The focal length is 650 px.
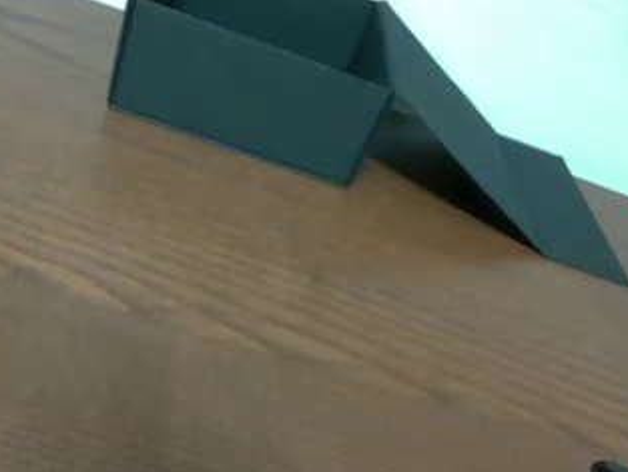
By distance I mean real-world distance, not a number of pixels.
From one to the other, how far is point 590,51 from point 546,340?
338 mm

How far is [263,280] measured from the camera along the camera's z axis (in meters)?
0.37

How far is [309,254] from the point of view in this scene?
1.330 feet

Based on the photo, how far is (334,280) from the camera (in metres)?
0.39

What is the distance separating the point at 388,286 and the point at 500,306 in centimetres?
8.4

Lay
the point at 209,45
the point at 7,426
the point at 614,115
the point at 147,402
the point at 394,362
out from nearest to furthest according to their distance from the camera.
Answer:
the point at 7,426 → the point at 147,402 → the point at 394,362 → the point at 209,45 → the point at 614,115

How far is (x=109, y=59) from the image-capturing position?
0.51 m

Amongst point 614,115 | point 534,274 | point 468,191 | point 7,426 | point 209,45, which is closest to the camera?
point 7,426

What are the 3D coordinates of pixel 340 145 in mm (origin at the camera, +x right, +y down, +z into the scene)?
(17, -63, 464)

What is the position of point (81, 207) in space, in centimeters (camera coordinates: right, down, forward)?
(-13.1, -1.6, 35.9)

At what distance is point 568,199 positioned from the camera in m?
0.62

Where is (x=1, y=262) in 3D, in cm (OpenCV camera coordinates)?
(-15.2, 1.3, 30.6)

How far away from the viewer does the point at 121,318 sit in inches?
12.13

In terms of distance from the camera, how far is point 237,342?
32.5 cm

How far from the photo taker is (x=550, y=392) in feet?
1.28

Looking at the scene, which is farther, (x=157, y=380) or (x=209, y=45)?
(x=209, y=45)

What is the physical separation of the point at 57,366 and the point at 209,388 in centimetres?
6.8

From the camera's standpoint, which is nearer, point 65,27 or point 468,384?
point 468,384

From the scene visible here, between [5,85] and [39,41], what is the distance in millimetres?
78

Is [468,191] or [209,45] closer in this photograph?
[209,45]

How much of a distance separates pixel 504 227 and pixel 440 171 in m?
0.07

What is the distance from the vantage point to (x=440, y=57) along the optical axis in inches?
25.27

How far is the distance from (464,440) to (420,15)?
422 mm
